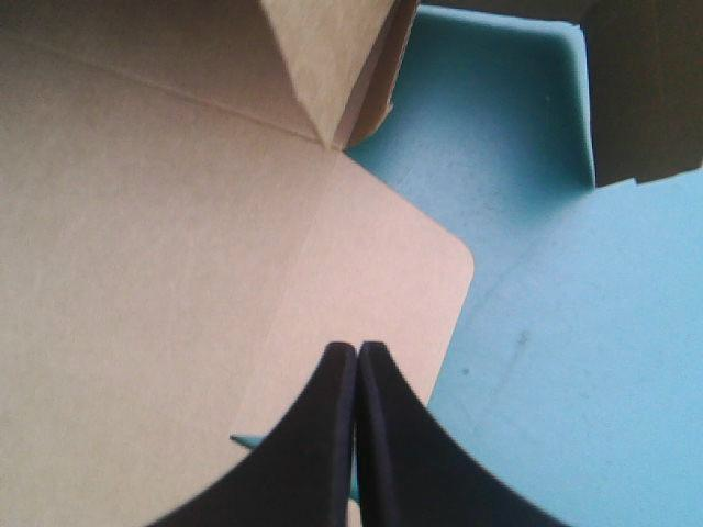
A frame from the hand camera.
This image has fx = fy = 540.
(1) Determine whether the spot at pixel 22,337 is located at a distance greater than 60 centimetres from the camera. True or false?
Solution: false
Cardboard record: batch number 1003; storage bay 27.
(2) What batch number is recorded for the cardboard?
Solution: Batch number 1003.
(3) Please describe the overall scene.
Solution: Brown cardboard with flaps fills much of the left side and the top of the view, lying against blue surfaces on the right. A dark gripper with two jaws reaches in from the bottom edge, and its tips are over the cardboard.
(4) Estimate how far from the lens the point seen at 165,219 is. Answer in cm.
Solution: 32.3
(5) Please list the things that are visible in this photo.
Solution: The photo shows brown cardboard with flaps, a light blue surface with a teal-blue area beside it, and the dark jaws of a gripper.
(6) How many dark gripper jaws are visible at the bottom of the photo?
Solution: Two jaws.
(7) distance from camera to the spot at pixel 300,254? Answer in cm.
Solution: 31.7
(8) What's the depth of the spot at pixel 456,363 in this frame? Answer in cm.
Solution: 31.0
